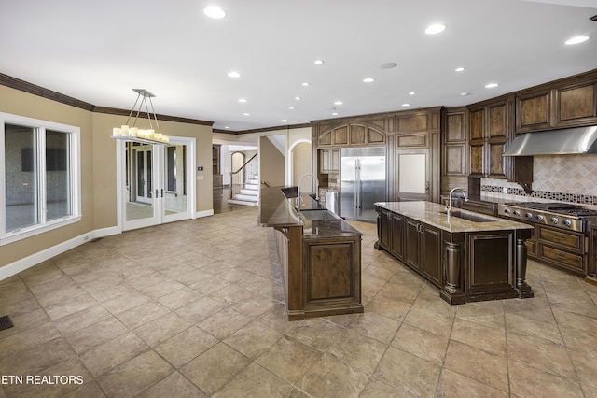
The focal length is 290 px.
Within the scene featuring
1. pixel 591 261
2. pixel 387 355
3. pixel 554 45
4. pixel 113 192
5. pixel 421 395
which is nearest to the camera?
pixel 421 395

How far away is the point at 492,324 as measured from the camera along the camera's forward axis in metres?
2.70

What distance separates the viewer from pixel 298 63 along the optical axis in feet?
11.8

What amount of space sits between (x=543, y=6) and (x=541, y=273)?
10.8 feet

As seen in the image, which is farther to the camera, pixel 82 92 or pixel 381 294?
pixel 82 92

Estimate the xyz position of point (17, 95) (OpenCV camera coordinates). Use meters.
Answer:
(-3.96, -1.45, 4.15)

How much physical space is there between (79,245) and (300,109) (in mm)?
5100

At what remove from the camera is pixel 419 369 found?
210 cm

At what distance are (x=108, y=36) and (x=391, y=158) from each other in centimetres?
563

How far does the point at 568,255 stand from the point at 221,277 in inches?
180

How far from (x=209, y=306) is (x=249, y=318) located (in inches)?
20.5

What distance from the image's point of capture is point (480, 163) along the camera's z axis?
564 cm

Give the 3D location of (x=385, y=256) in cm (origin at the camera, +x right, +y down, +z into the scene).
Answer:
(140, 92, 473)

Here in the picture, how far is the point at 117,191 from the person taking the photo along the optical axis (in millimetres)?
6320

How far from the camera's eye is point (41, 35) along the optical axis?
276 centimetres

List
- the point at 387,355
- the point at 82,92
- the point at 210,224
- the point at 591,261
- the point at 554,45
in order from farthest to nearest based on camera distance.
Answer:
the point at 210,224
the point at 82,92
the point at 591,261
the point at 554,45
the point at 387,355

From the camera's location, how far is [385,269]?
4.16 meters

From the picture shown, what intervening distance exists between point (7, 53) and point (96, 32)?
4.55 ft

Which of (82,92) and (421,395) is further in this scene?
(82,92)

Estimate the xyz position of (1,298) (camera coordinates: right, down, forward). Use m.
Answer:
(-3.33, 1.11, 3.31)

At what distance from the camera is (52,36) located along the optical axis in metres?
2.80

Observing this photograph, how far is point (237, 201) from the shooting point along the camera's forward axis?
11.7 meters

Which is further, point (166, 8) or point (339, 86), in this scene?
point (339, 86)
